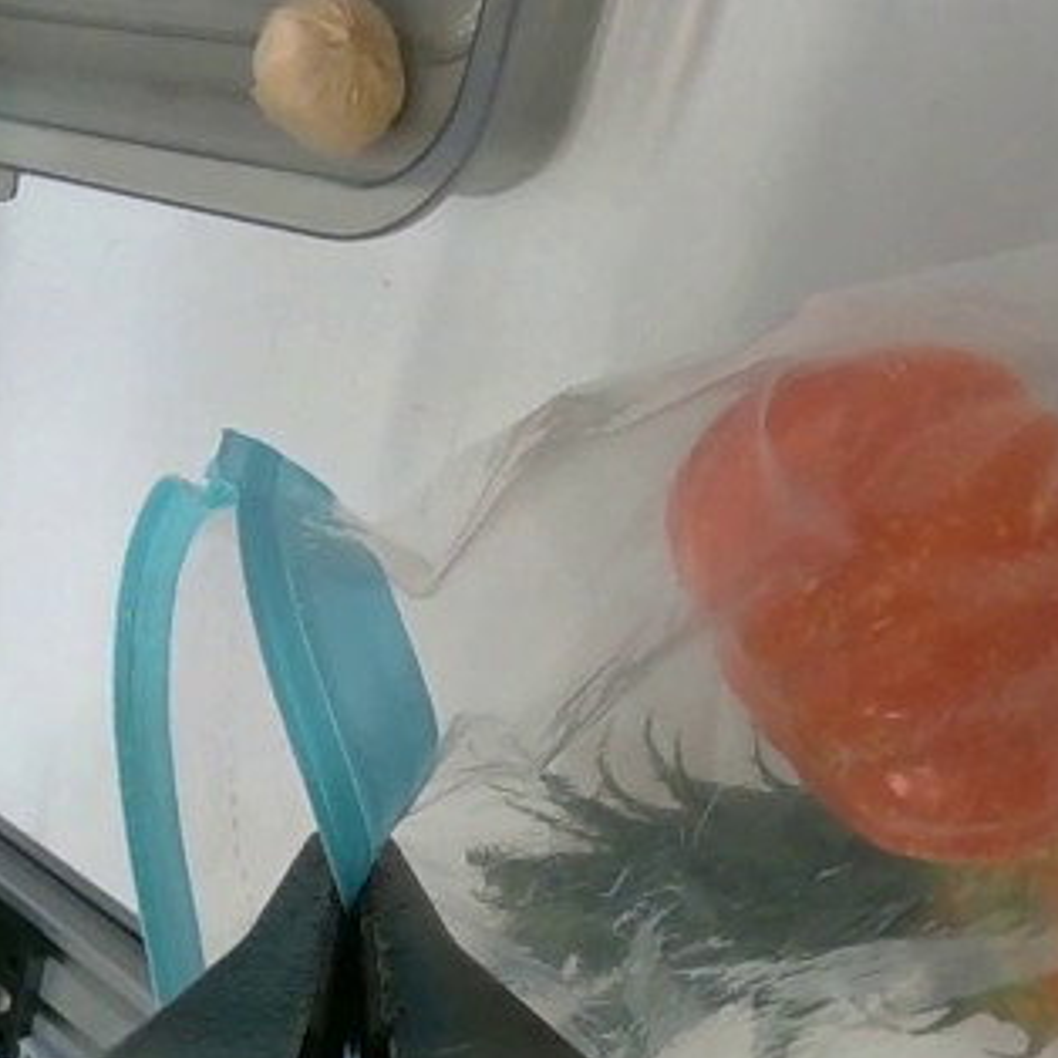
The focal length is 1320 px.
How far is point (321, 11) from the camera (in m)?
0.391
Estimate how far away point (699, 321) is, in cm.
37.1
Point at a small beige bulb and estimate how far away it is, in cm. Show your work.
Location: (328, 82)
Endpoints: (254, 69), (402, 69)
Span in the image = 402 - 254 = 148 px
True span ~ 4.6 cm
Distance from the camera = focal length * true span / span in the image = 1320 * 4.6 / 148 = 41.0 cm
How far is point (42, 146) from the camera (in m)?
0.400
